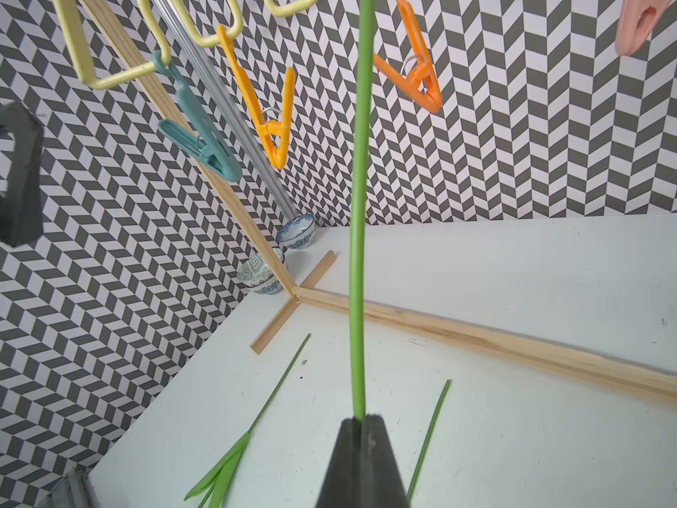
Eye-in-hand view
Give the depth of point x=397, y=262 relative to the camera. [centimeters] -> 55.9 centimeters.
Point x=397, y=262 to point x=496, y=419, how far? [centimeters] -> 30.5 centimeters.
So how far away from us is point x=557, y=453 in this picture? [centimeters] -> 26.0 centimeters.
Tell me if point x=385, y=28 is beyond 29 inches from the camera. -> No.
